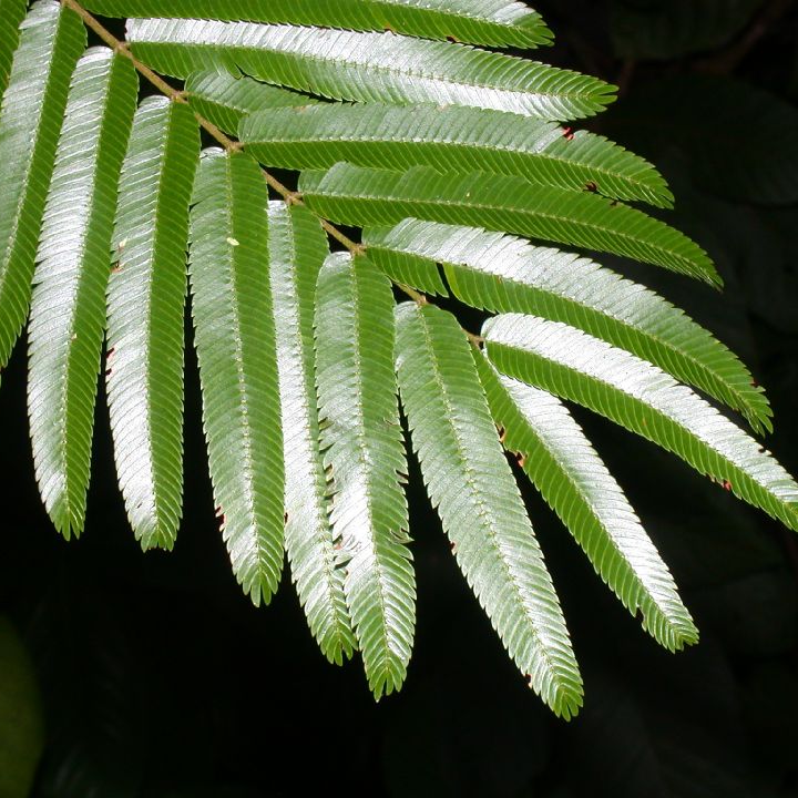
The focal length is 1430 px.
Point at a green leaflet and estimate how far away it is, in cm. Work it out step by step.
Pixel: (74, 280)
Edge pixels: (58, 530), (101, 48)
Apparent size = √((101 − 58)² + (530 − 48)²) = 484 px
True size ≈ 10.0 cm
Depth = focal length × true size ÷ apparent size = 1430 × 10.0 ÷ 484 = 29.5 cm
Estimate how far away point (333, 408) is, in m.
0.289
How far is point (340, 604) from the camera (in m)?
0.279
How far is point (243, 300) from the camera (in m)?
0.296
